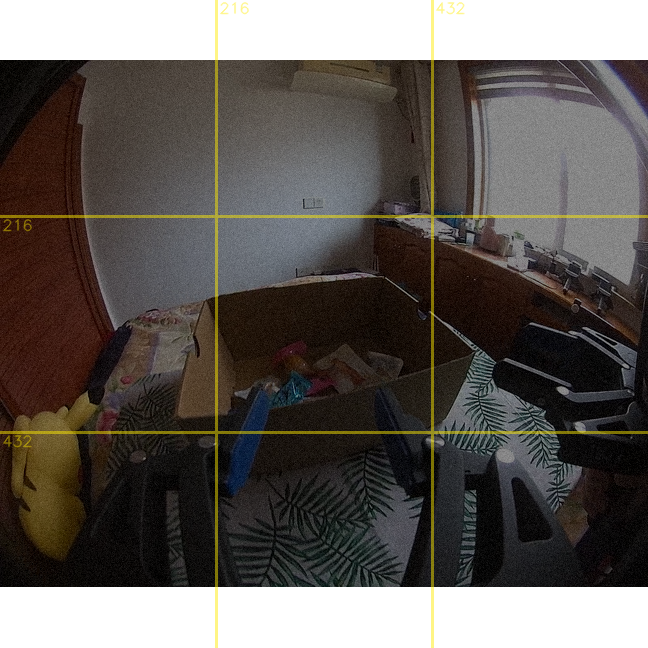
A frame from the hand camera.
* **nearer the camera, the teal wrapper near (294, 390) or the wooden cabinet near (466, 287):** the teal wrapper
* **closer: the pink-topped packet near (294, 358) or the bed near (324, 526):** the bed
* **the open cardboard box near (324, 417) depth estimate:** 21 centimeters
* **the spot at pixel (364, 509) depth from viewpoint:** 21 centimeters
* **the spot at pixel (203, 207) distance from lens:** 158 centimeters
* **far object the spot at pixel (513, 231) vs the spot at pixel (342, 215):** the spot at pixel (342, 215)
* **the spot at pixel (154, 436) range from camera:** 27 centimeters
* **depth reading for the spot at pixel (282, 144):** 153 centimeters
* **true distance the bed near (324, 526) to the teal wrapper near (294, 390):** 17 centimeters
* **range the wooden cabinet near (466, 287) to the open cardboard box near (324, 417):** 149 centimeters
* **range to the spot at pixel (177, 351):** 85 centimeters
